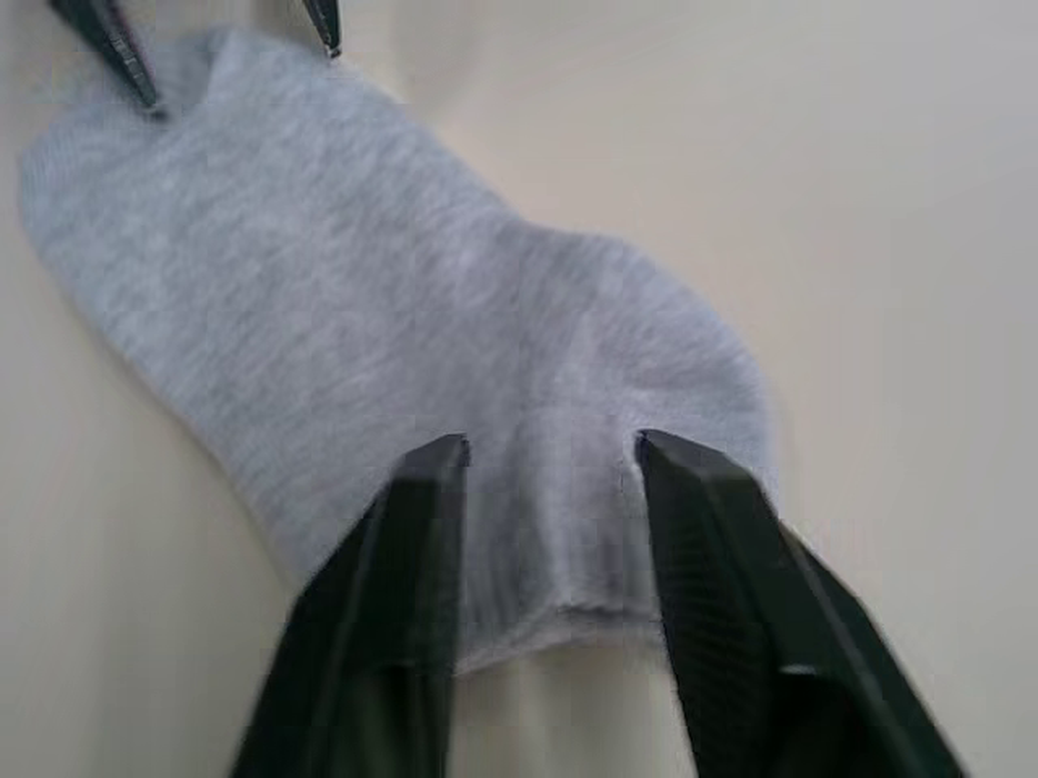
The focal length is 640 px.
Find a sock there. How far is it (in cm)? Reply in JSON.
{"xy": [404, 339], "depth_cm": 12.9}
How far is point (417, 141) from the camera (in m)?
0.156
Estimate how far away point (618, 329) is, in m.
0.116
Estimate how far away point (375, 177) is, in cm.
15.1
